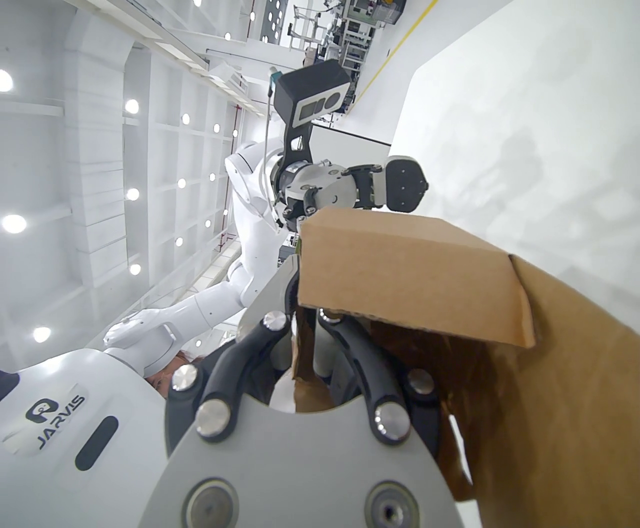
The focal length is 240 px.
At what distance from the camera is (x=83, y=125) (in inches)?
123.06

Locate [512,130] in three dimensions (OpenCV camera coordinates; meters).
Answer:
(0.204, -0.121, 0.231)

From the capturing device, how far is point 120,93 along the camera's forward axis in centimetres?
349.0

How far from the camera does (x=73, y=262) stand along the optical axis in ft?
11.916

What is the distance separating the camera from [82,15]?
2552 millimetres

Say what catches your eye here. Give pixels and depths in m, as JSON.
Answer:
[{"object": "folded-over panel", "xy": [416, 266], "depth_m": 0.083}]

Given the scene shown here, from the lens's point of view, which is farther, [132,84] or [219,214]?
[219,214]

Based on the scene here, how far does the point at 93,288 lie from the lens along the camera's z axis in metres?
3.840

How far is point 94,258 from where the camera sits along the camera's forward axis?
3.770m

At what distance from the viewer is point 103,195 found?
12.178 feet

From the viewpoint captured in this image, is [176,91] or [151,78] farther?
[176,91]

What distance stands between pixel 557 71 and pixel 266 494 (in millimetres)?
335

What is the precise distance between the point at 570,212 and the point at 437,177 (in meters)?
0.210

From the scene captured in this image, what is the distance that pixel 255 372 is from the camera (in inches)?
2.83

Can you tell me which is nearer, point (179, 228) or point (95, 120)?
point (95, 120)

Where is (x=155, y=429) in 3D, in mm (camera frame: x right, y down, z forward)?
(-240, 274, 331)

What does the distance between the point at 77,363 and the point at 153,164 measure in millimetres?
5181

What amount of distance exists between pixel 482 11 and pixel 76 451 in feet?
7.159
